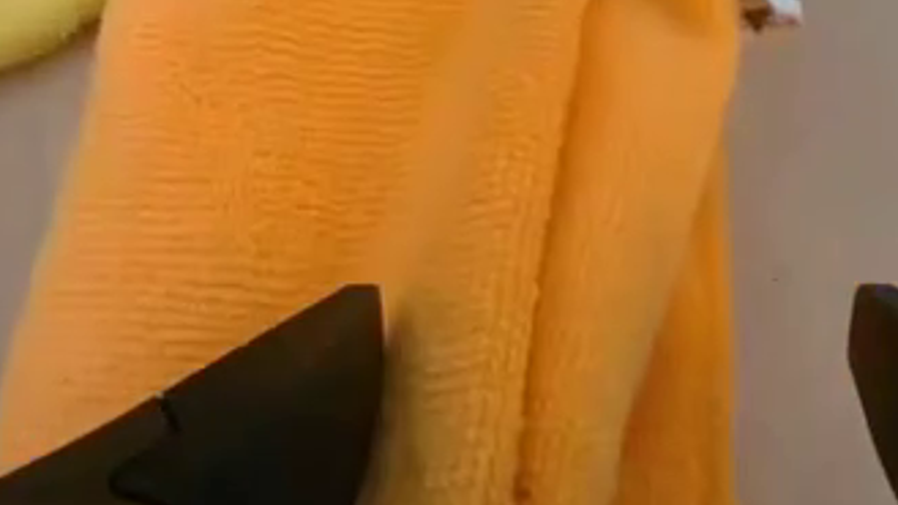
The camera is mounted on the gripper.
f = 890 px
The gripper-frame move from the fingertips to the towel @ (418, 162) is 1.1 in to the left, 0.5 in up and 0.9 in forward.
